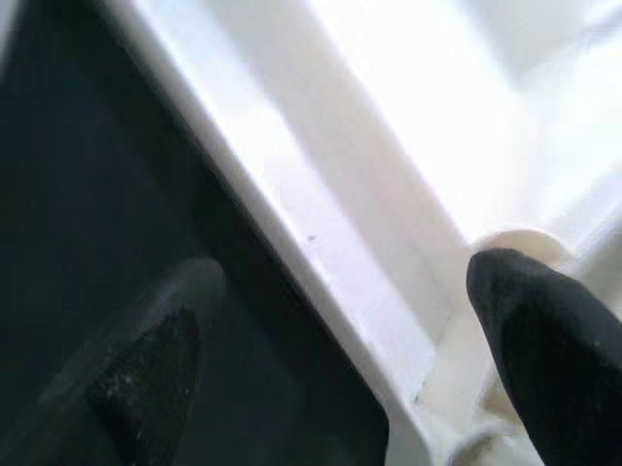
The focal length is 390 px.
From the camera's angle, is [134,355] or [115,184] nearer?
[134,355]

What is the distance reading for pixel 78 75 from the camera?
0.436ft

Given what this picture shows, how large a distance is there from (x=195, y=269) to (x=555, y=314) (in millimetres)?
71

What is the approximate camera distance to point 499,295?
0.08 m

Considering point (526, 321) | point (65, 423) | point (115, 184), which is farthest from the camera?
point (115, 184)

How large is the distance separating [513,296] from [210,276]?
6.5 cm

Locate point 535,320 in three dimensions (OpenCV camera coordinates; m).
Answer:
(0.042, 0.017, 0.072)

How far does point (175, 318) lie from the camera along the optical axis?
0.07 metres

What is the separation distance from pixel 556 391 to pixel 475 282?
0.03 metres

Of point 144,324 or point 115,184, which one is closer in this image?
point 144,324

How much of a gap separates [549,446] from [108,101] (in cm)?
15.5

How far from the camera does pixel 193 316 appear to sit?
0.260 feet

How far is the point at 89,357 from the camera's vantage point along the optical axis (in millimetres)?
61

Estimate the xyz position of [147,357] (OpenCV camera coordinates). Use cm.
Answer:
(-2.8, 2.1, 6.5)

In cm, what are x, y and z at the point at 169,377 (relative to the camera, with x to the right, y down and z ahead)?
(-2.6, 2.7, 7.1)

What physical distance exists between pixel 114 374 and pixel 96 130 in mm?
102

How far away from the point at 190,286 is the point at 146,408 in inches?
0.95

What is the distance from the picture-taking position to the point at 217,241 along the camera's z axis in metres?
0.14

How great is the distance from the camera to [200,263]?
0.09 metres

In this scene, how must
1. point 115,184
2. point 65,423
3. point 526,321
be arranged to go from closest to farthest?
point 65,423 < point 526,321 < point 115,184

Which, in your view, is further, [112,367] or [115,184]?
[115,184]

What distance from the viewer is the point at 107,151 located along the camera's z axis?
0.441 feet

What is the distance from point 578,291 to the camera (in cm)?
6.9
